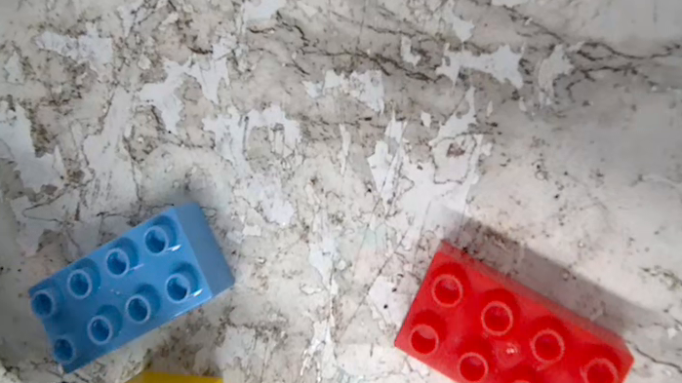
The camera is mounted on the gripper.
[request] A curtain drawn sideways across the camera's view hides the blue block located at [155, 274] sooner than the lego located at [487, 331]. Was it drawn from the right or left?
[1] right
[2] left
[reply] 2
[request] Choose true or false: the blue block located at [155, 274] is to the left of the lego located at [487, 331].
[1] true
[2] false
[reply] 1
